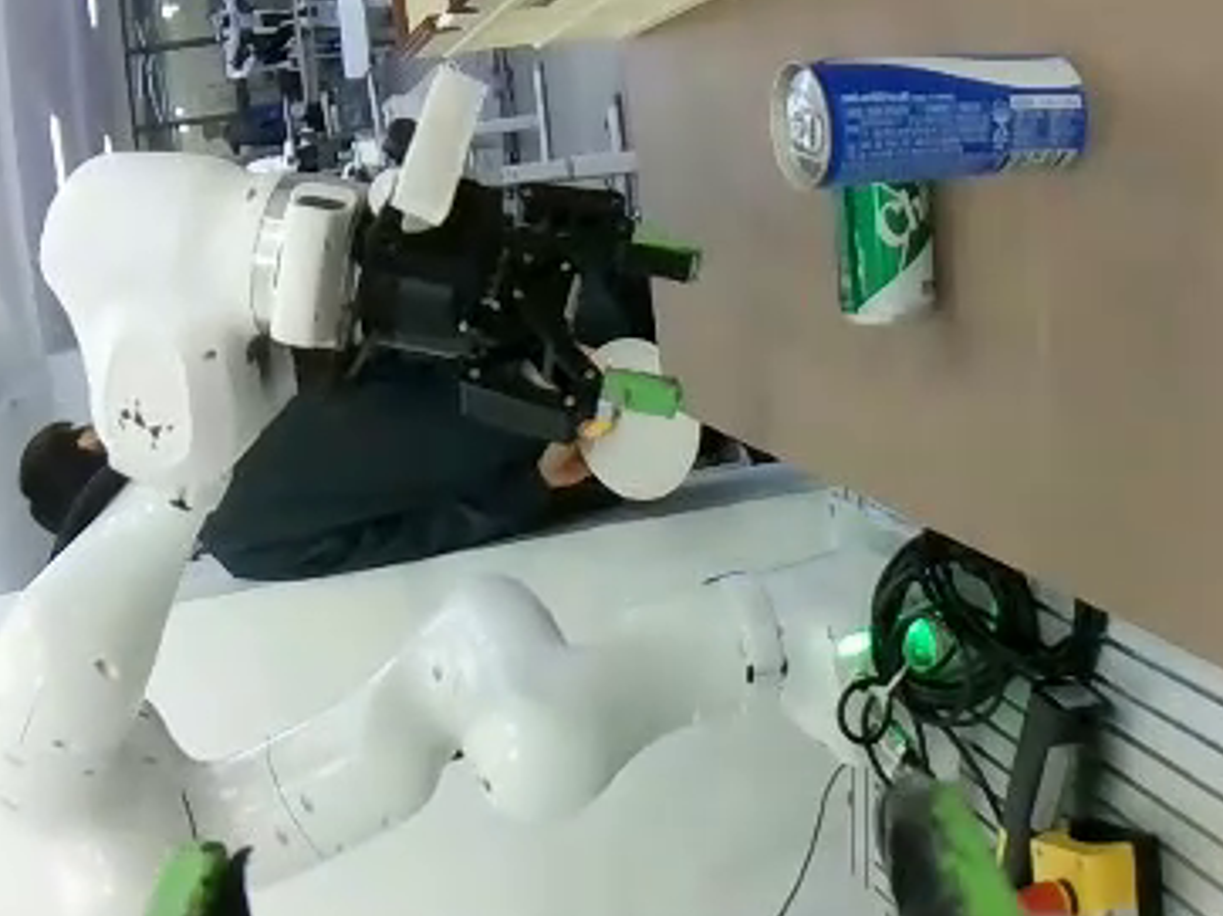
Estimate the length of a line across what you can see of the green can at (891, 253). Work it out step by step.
Real span ≈ 5.0 cm
Edges: (839, 253), (934, 253)
Apparent span = 934 - 839 = 95 px
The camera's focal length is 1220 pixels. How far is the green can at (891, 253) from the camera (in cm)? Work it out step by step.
Distance = focal length × real span / apparent span = 1220 × 5.0 / 95 = 64.2 cm
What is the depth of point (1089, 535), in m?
0.547
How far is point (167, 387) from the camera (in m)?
0.616
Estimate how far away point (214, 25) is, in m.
5.582
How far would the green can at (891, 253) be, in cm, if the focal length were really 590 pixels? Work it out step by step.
Distance = focal length × real span / apparent span = 590 × 5.0 / 95 = 31.1 cm
